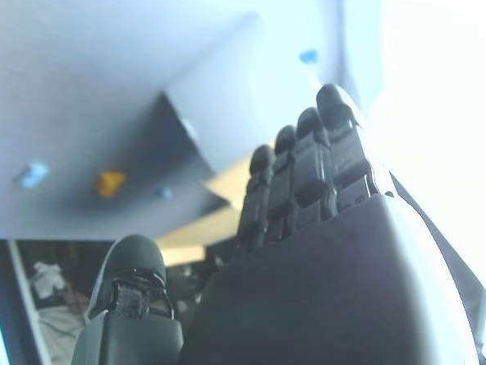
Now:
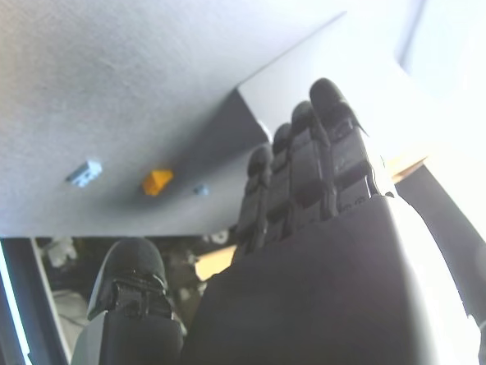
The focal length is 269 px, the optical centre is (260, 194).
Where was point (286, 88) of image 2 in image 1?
[205, 87]
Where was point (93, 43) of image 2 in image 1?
[5, 56]
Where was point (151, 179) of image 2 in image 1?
[102, 182]
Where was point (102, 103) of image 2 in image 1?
[29, 108]
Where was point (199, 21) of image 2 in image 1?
[104, 31]
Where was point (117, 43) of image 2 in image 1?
[29, 55]
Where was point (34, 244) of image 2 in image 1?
[11, 253]
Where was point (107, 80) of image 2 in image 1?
[27, 87]
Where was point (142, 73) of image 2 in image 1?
[61, 80]
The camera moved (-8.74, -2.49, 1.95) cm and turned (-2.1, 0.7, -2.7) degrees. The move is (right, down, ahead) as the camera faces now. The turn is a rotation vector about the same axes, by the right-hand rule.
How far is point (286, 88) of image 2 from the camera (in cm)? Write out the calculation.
Match in image 1: (205, 87)
Lens distortion: small
Corrected for the turn = (205, 87) rotated by (2.1, -0.7, 2.7) degrees = (206, 73)
Parallax in x = 206 - 286 = -80 px
Pixels from centre = 206 - 260 = -54 px
Depth = (focal length * move right - pixels from centre * move ahead) / parallax = (269 * (-8.74) - (-54) * 1.95) / (-80) = (-2351.06 - (-105.3)) / (-80) = -2245.76 / (-80) = 28.1 cm
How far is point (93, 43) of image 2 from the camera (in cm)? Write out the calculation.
Match in image 1: (5, 56)
Lens distortion: too large to triangulate
Depth by eye ~ 18.6 cm
